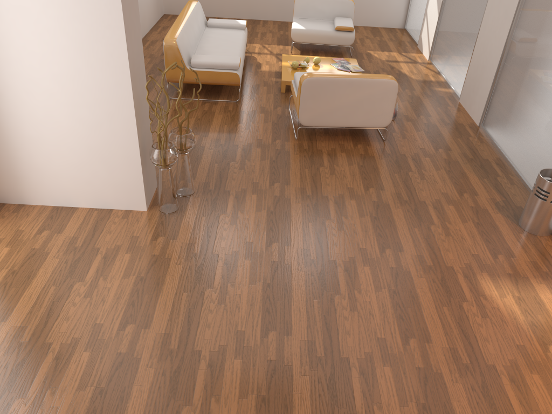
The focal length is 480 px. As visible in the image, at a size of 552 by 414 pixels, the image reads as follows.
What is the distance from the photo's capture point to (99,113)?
3159mm

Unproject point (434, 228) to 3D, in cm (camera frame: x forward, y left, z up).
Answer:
(362, -120, -17)

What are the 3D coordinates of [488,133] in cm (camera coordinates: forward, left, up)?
(501, -222, 77)

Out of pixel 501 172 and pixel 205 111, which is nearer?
pixel 501 172

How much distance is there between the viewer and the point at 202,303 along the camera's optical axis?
2864 mm

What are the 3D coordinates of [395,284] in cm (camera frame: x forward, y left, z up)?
(309, -78, -50)

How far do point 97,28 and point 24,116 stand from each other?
0.84m

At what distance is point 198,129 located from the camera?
478cm

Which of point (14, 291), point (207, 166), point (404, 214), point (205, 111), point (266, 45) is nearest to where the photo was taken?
point (14, 291)

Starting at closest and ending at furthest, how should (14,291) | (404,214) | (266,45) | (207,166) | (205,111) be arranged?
(14,291) < (404,214) < (207,166) < (205,111) < (266,45)

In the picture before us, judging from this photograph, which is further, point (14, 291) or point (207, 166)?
point (207, 166)

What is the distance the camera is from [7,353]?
8.21 feet

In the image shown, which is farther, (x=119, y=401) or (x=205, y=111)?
(x=205, y=111)

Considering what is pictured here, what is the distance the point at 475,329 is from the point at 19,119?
126 inches

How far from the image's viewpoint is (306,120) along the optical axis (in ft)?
14.9

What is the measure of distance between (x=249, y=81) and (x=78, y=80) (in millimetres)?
3154

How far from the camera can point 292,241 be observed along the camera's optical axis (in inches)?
134

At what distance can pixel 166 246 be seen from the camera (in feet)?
10.8

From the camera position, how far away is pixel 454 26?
6.13 m

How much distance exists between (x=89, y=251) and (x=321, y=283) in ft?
5.10

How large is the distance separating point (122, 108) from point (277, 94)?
281 cm

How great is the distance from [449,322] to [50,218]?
281cm

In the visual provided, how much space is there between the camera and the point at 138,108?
3.24 metres
